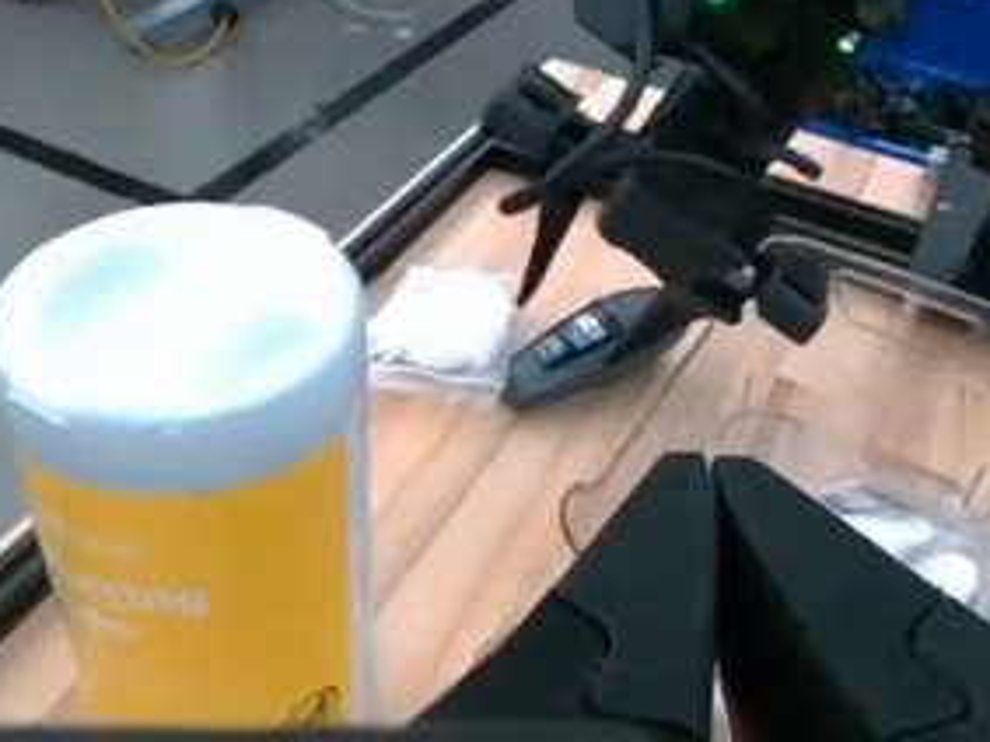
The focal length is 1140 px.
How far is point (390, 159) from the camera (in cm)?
244.2
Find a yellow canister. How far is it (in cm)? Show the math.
Location: (176, 323)
Opposite edges: (21, 473), (363, 459)
Span in the image = √((363 − 21)² + (473 − 459)²) = 342 px
Actual span ≈ 9.5 cm
Distance = focal length × actual span / span in the image = 1140 × 9.5 / 342 = 31.7 cm
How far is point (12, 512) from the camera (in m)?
1.575
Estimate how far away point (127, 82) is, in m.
2.560
